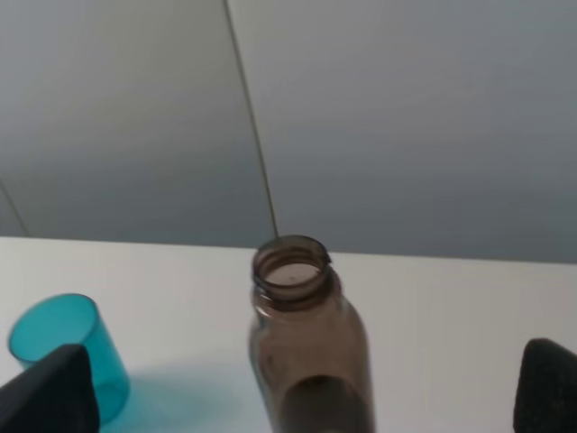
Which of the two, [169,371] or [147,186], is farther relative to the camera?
[147,186]

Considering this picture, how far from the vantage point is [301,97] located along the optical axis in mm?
614

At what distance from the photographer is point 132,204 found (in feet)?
2.597

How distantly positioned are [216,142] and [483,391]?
42.5cm

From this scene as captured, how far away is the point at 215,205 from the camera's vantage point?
759 mm

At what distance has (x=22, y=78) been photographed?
2.240 ft

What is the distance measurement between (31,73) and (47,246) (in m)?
0.219

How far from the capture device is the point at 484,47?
0.520 metres

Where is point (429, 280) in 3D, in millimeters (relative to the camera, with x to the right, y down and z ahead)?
(134, 60, 529)

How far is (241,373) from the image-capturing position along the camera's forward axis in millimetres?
467

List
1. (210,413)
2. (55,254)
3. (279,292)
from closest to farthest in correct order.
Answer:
(279,292) → (210,413) → (55,254)

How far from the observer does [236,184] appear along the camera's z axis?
28.56 inches

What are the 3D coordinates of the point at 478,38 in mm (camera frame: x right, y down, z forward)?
(175, -167, 516)

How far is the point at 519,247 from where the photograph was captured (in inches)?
25.56

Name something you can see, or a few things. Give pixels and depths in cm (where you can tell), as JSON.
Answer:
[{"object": "teal cup", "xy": [61, 323], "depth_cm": 43.7}, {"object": "bottle", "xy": [310, 333]}]

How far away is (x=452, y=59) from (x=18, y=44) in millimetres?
491

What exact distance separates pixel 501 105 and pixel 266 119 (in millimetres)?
256

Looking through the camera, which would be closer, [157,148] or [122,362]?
[122,362]
